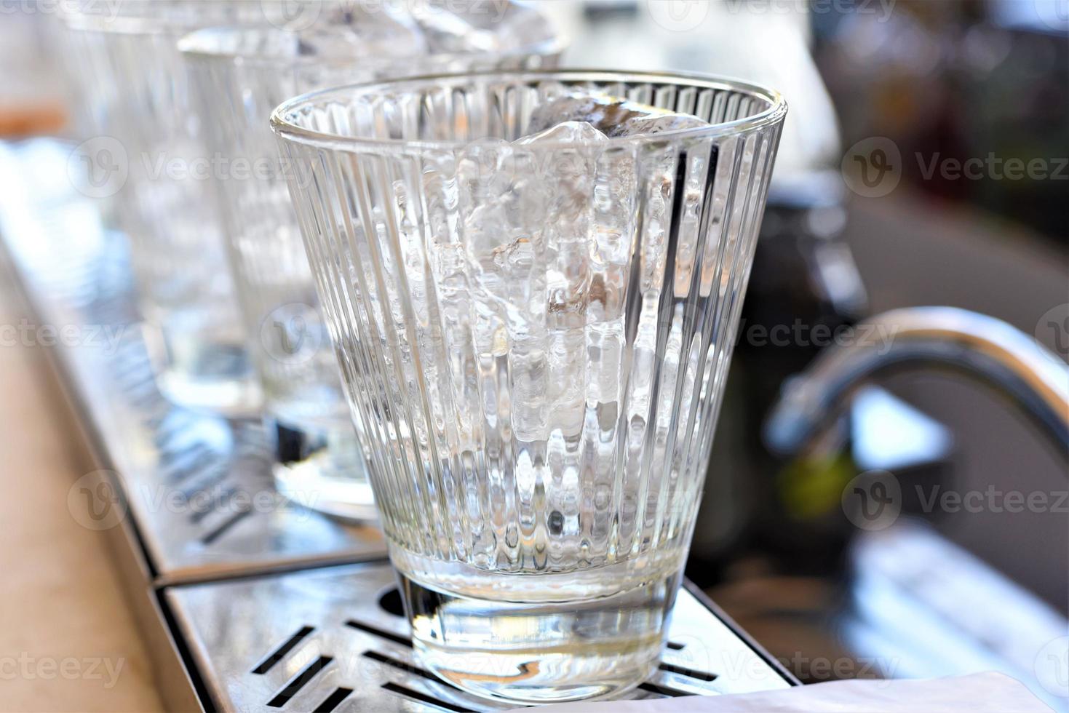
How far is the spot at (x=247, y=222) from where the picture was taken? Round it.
16 inches
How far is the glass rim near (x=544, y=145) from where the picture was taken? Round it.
11 inches
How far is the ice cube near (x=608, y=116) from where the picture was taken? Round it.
12 inches
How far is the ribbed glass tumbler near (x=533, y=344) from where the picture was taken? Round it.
11 inches
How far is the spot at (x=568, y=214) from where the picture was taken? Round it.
11 inches
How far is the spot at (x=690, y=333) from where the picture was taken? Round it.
12 inches
